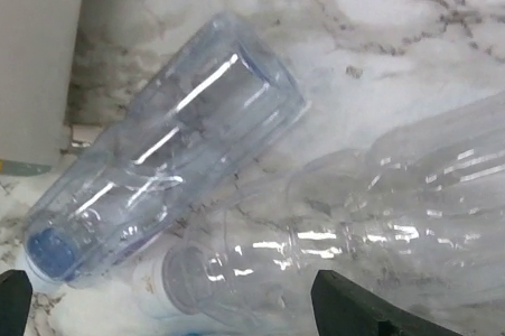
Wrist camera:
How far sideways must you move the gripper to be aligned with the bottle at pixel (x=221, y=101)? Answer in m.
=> Close to 0.023 m to the right.
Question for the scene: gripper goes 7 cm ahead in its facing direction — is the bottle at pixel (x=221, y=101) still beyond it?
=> yes
